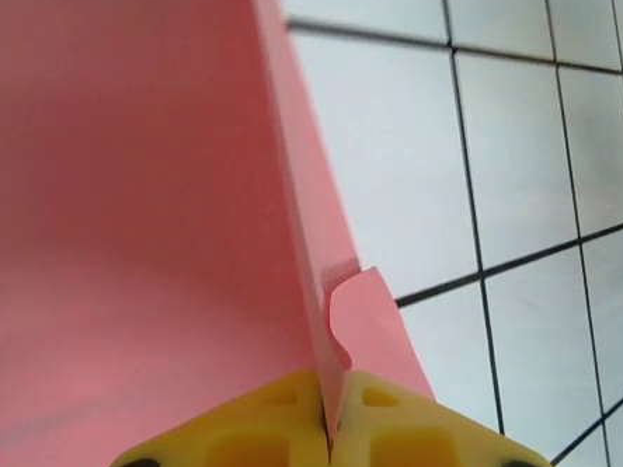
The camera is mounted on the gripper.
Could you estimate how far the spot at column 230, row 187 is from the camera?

161 mm.

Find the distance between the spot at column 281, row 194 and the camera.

172 mm.

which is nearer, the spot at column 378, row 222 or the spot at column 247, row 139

The spot at column 247, row 139.

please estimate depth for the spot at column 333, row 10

191 mm.

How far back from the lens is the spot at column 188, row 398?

151 mm.

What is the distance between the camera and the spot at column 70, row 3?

134 mm.

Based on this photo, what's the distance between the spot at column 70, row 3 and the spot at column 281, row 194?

77 mm.

